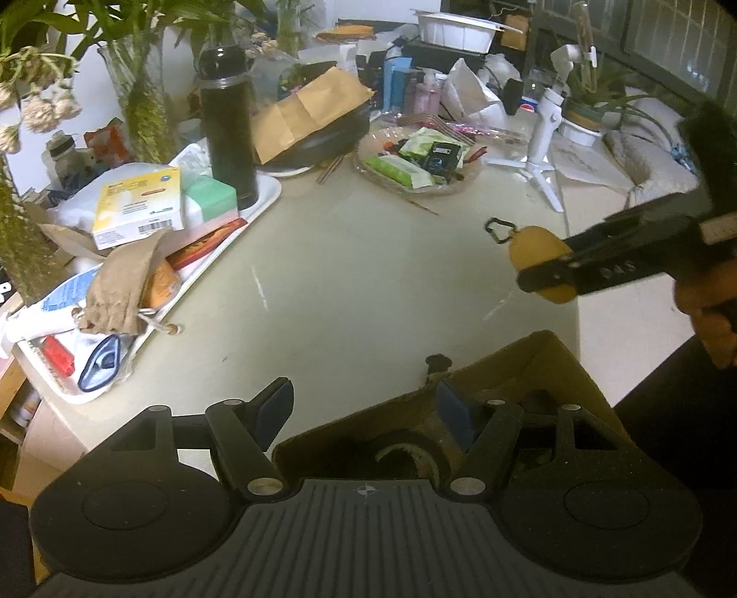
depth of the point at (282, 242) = 430 mm.
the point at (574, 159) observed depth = 1151 mm.
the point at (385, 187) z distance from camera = 527 mm.
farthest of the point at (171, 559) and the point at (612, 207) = The point at (612, 207).
